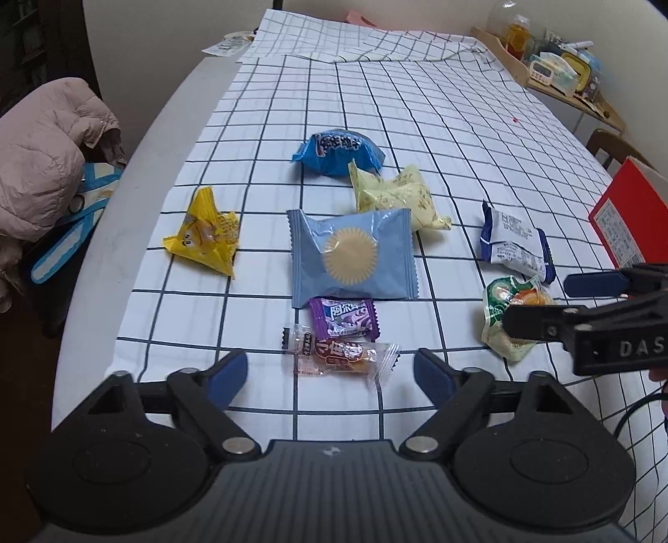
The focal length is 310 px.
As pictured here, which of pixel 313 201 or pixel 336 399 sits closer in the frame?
pixel 336 399

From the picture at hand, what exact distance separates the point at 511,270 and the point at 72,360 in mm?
352

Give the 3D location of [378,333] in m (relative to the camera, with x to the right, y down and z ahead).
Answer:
(0.029, 0.034, 0.189)

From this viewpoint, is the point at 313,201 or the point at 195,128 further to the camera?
the point at 195,128

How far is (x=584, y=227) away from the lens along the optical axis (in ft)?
0.958

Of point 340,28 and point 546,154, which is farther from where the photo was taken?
point 340,28

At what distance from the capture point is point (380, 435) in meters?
0.159

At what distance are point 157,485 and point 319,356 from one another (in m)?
0.137

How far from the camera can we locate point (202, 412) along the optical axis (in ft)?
0.231

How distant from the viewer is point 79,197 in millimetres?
605

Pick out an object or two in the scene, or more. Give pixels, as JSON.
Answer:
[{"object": "clear-wrapped candy", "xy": [340, 355]}]

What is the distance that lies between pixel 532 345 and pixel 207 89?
0.521 meters

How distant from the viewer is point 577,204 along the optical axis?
1.046 feet

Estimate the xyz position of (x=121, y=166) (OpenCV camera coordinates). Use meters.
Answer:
(-0.654, -0.348, 0.768)

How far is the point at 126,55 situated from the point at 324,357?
43.79 inches

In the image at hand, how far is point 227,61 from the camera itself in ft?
1.585

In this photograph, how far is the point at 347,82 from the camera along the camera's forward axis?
1.420 feet

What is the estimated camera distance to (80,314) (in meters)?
0.177
